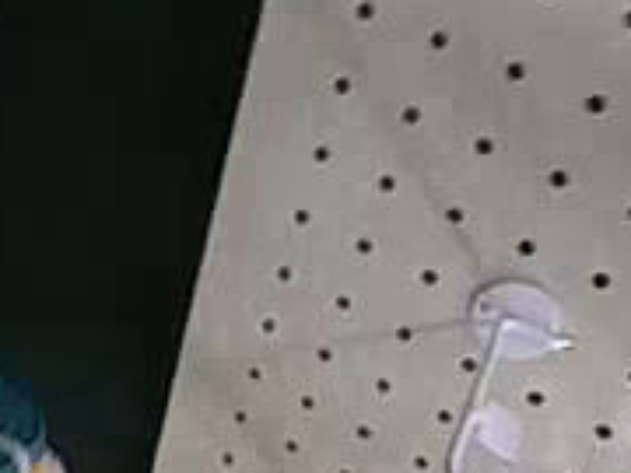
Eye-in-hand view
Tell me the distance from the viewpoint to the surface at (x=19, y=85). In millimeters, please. 360 mm
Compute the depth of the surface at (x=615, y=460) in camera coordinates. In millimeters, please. 294 mm
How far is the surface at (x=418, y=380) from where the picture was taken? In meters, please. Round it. 0.32 m
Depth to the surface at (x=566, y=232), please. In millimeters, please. 270 mm
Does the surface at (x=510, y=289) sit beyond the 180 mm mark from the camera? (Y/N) Y
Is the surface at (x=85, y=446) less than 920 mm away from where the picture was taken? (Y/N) Y
